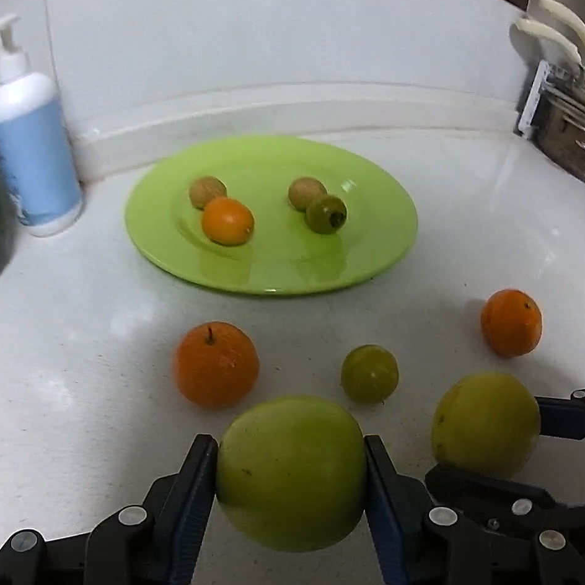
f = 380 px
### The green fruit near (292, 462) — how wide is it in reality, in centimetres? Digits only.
4.2

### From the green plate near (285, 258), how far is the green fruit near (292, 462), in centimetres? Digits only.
17.6

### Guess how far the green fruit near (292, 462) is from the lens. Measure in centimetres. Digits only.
9.6

